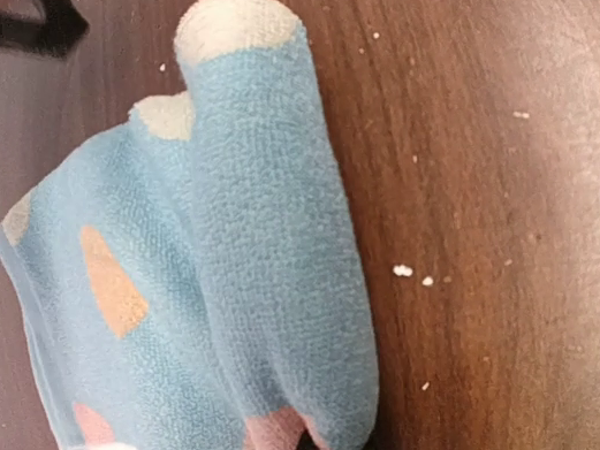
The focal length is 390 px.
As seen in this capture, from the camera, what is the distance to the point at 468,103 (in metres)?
0.091

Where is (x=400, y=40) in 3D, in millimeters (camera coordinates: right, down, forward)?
(28, -53, 100)

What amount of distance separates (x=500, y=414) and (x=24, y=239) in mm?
196

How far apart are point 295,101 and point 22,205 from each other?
146 millimetres

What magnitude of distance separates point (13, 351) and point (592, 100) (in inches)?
13.22

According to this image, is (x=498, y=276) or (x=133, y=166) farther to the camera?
(x=133, y=166)

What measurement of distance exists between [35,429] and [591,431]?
0.313 m

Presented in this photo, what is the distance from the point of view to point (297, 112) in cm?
7.9

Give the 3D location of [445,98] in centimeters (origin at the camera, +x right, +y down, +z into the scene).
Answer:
(3.8, -3.4, 9.4)

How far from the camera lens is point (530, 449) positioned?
78 millimetres

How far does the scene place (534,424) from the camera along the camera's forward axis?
79mm

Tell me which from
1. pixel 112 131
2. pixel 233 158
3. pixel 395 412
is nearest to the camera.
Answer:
pixel 233 158

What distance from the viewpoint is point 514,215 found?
0.085m

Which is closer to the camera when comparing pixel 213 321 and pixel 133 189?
pixel 213 321

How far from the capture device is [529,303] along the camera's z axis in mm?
82

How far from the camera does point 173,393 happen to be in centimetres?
10.5

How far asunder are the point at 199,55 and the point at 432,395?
102 mm

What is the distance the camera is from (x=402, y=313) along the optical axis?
97 mm

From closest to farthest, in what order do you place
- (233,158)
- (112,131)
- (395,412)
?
(233,158) < (395,412) < (112,131)

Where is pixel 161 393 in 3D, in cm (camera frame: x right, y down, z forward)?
(-4.3, 5.0, 10.6)

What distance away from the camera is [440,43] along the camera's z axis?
0.095 metres

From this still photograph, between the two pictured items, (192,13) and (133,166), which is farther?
(133,166)

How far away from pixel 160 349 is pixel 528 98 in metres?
0.125
